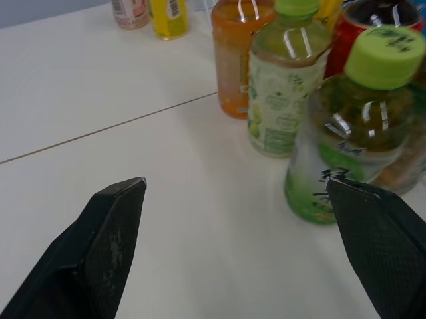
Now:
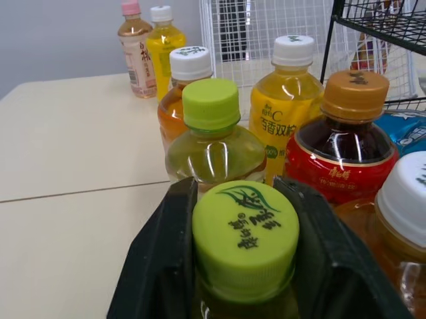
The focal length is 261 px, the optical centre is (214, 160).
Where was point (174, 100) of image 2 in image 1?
[233, 7]
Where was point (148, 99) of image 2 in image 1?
[138, 29]
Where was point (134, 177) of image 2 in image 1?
[170, 99]
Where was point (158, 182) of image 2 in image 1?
[194, 98]
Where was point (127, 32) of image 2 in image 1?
out of view
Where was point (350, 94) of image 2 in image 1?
out of view
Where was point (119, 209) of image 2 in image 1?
[172, 125]
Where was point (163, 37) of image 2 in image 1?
out of view
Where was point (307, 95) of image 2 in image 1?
out of view
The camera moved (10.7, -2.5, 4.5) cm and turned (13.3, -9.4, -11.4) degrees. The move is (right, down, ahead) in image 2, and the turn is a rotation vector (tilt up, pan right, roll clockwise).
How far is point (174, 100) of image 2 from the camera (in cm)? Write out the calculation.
In image 1: (233, 7)
Lens distortion: small
Corrected for the turn = (233, 7) rotated by (-13.3, 9.4, 11.4) degrees = (295, 86)
Parallax in x = 295 - 174 = 121 px
Pixels from centre = 295 - 214 = 81 px
Depth = (focal length * move right - pixels from centre * move ahead) / parallax = (261 * 10.7 - 81 * 4.5) / 121 = (2792.7 - 364.5) / 121 = 2428.2 / 121 = 20.1 cm
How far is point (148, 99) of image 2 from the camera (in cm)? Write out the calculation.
In image 1: (138, 29)
Lens distortion: small
Corrected for the turn = (138, 29) rotated by (-13.3, 9.4, 11.4) degrees = (206, 93)
Parallax in x = 206 - 148 = 58 px
Pixels from centre = 206 - 214 = -8 px
Depth = (focal length * move right - pixels from centre * move ahead) / parallax = (261 * 10.7 - (-8) * 4.5) / 58 = (2792.7 - (-36)) / 58 = 2828.7 / 58 = 48.8 cm
